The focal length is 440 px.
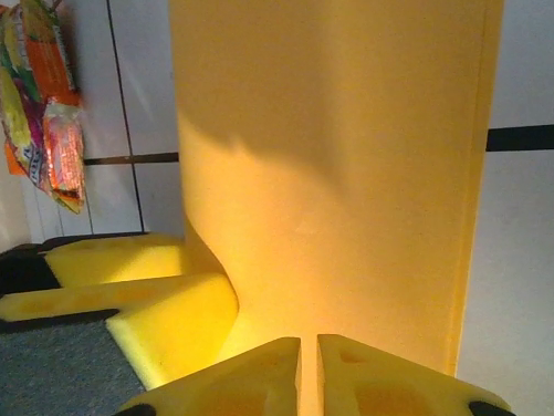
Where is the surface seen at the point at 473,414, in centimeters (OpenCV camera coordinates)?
(2.7, 2.8, 5.9)

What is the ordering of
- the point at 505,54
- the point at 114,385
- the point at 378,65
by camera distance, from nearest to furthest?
the point at 505,54, the point at 378,65, the point at 114,385

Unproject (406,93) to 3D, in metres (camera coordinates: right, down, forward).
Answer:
(0.026, -0.023, 0.087)

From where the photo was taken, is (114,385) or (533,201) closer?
(533,201)

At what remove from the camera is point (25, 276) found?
0.156 metres

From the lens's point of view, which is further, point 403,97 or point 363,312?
point 363,312

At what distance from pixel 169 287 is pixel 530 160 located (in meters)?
0.096

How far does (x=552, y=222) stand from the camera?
0.227 feet

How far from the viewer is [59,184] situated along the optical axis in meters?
0.272

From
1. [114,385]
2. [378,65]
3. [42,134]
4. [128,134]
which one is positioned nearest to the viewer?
[378,65]

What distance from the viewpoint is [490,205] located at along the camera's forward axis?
77mm

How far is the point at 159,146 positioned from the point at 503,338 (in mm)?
152

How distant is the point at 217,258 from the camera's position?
0.507 feet

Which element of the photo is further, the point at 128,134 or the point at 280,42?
the point at 128,134

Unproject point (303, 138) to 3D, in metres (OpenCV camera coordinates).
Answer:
(0.007, -0.018, 0.113)

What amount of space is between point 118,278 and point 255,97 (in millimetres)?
86

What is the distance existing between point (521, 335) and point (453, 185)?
3.0 centimetres

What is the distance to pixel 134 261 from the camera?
16.2cm

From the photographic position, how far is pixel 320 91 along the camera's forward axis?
105mm

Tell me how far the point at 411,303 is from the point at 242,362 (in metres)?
0.041

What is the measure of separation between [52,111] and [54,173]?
0.038 meters

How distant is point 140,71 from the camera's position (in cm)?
19.0

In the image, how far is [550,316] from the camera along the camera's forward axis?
72mm
